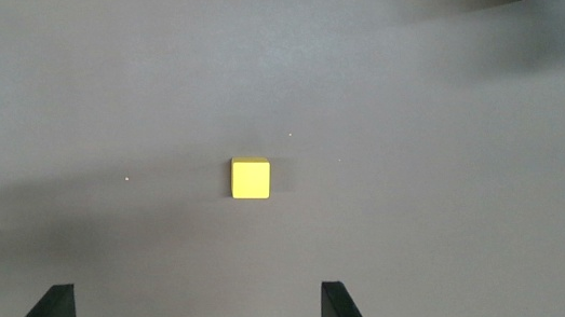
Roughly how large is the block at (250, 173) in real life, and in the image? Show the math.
True span: about 5.6 cm
Opposite edges: (250, 157), (250, 198)
Span in pixels = 198 - 157 = 41 px
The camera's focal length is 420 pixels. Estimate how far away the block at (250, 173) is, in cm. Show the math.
Depth = focal length * true span / span in pixels = 420 * 5.6 / 41 = 57.4 cm
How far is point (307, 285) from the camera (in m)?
0.630
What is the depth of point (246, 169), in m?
0.571
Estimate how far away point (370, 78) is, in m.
0.595
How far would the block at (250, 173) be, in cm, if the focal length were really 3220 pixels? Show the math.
Depth = focal length * true span / span in pixels = 3220 * 5.6 / 41 = 439.8 cm
